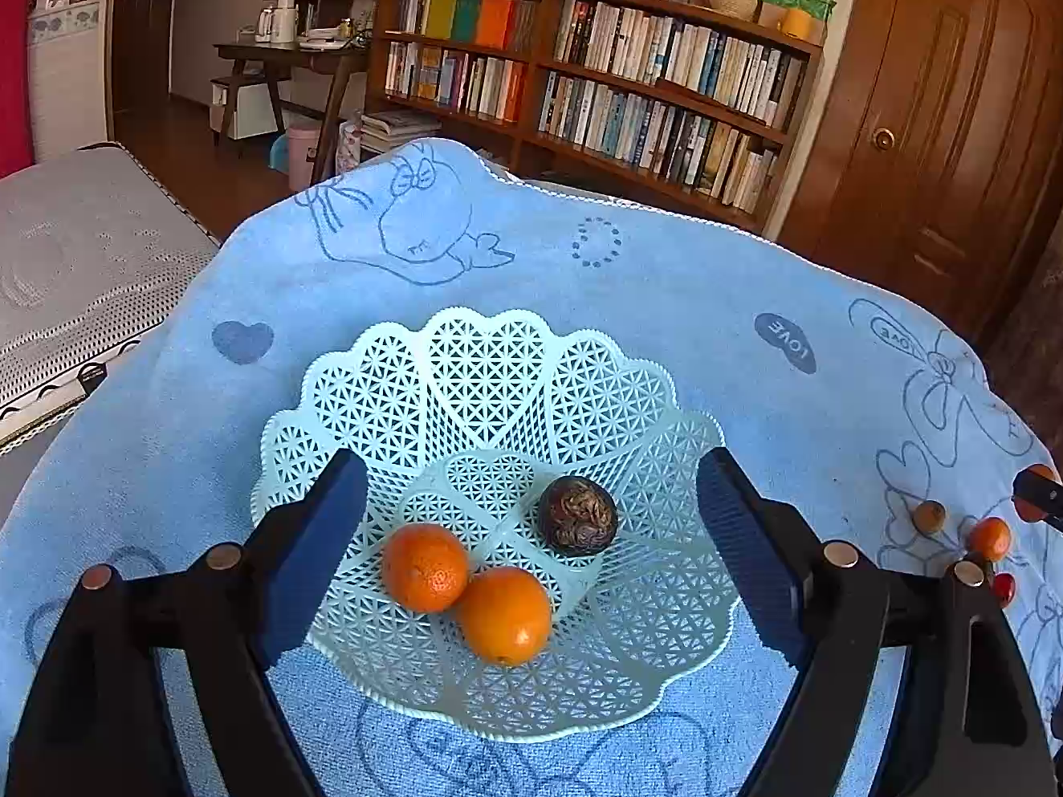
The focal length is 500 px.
> Can I get the width of the dark wrinkled fruit at (578, 515)?
A) 7.1 cm
B) 4.0 cm
B) 4.0 cm
> Depth-wise, which is further back, the pale green lattice basket at (485, 361) or the blue towel at (694, 298)?
A) the pale green lattice basket
B) the blue towel
B) the blue towel
> What's the range from the camera to the bookshelf at (589, 65)?
A) 381.6 cm
B) 82.9 cm
C) 229.4 cm
D) 137.9 cm
D) 137.9 cm
> What is the depth value of the dark wrinkled fruit at (578, 515)?
A) 55.8 cm
B) 22.0 cm
C) 35.0 cm
D) 88.9 cm
B) 22.0 cm
